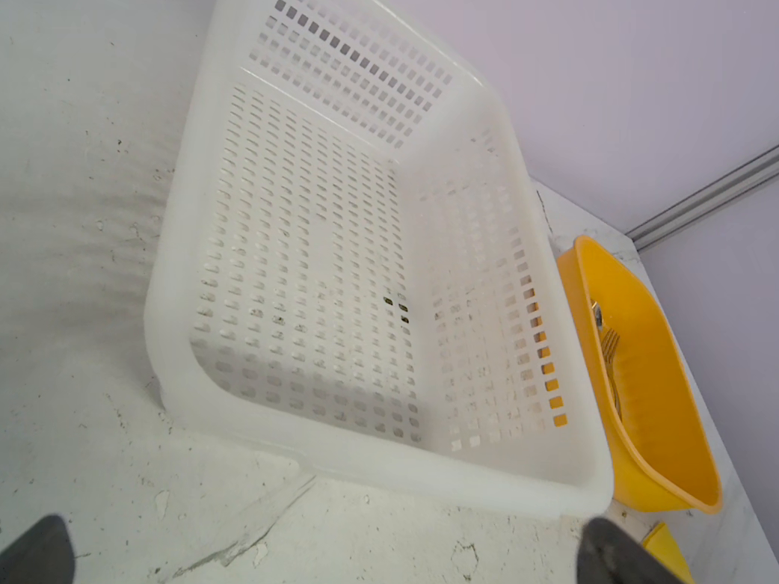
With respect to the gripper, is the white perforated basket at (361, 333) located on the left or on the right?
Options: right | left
right

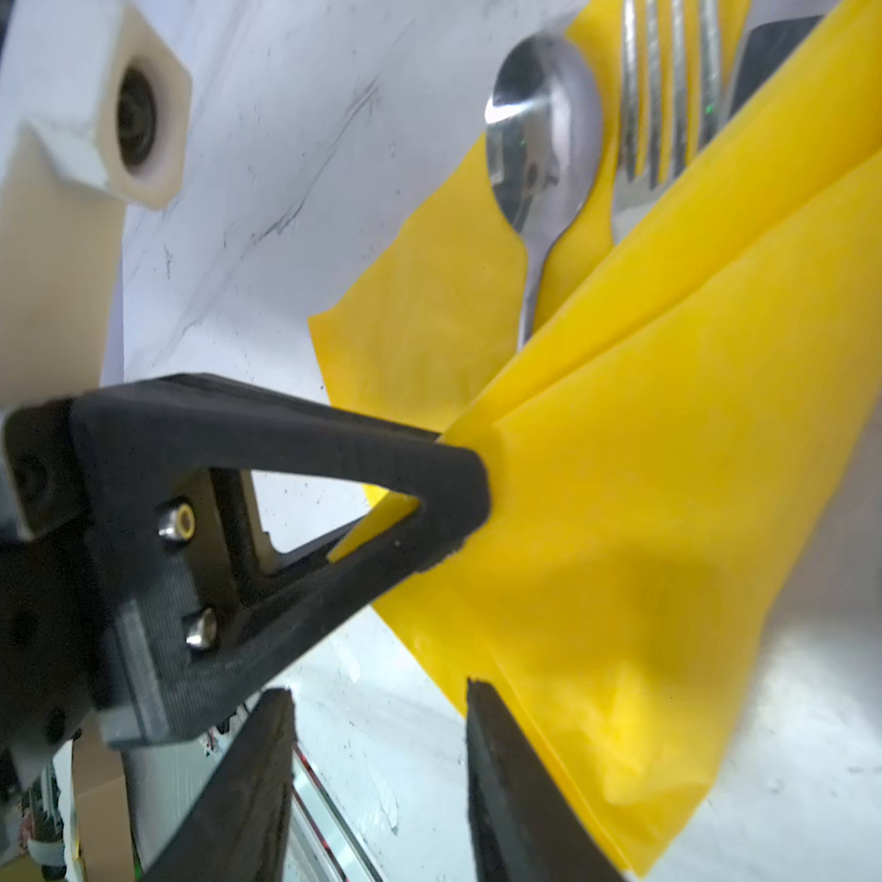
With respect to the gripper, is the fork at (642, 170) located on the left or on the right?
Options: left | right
right

